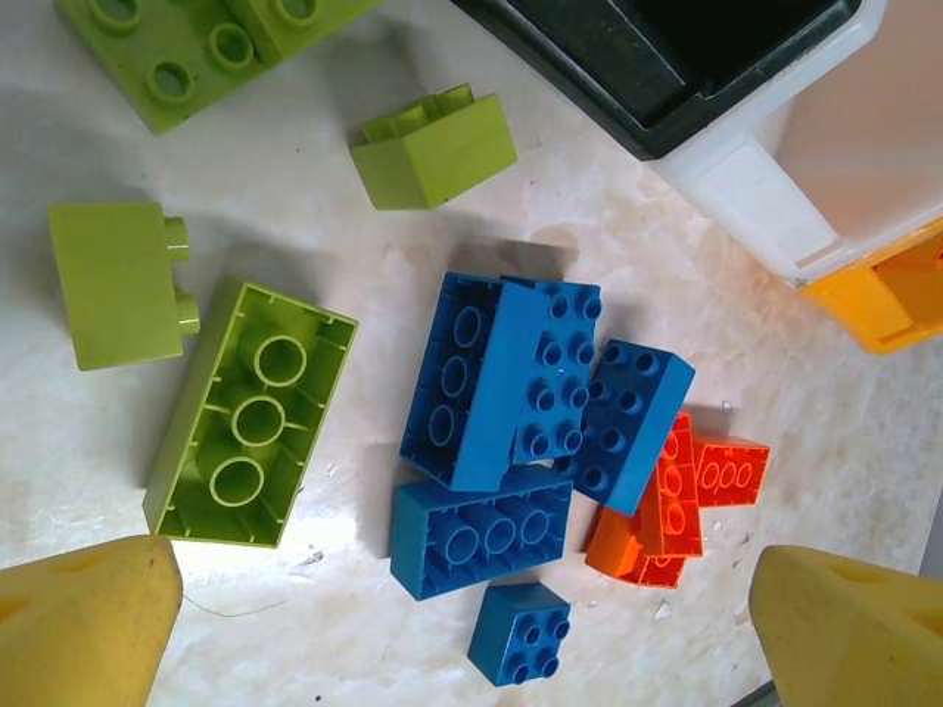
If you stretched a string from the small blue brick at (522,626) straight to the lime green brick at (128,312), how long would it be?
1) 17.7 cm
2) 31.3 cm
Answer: 1
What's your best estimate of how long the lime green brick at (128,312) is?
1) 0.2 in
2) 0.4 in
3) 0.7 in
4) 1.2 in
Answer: 4
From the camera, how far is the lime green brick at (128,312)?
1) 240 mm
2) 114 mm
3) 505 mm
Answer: 2
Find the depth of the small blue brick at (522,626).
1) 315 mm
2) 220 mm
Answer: 2
